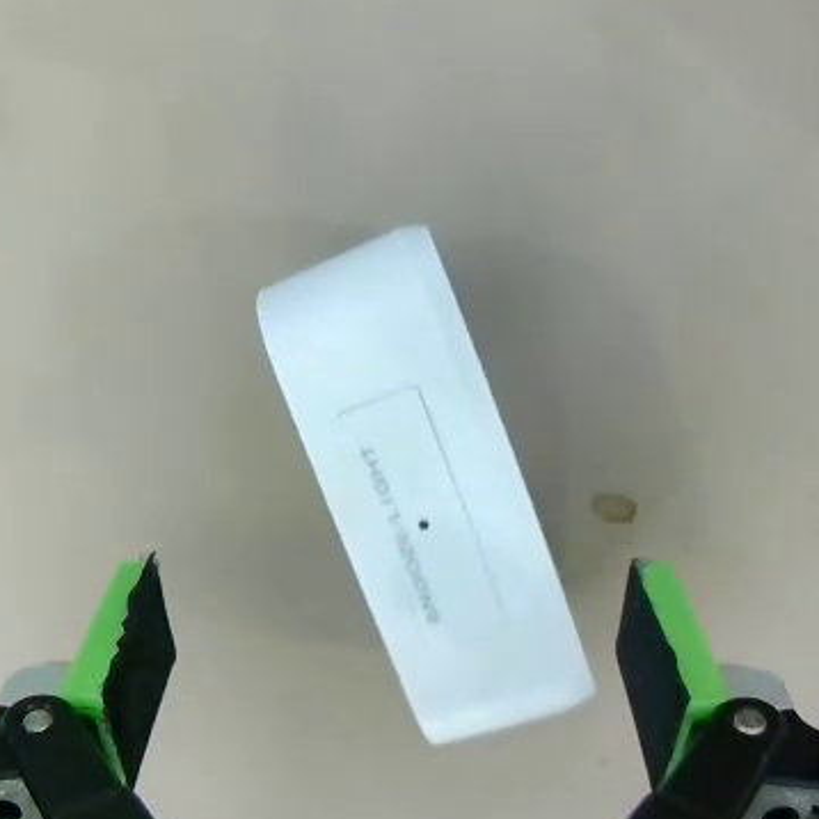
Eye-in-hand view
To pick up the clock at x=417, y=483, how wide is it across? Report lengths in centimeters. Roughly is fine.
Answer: 5 centimeters
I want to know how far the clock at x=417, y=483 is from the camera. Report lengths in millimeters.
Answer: 195 millimeters
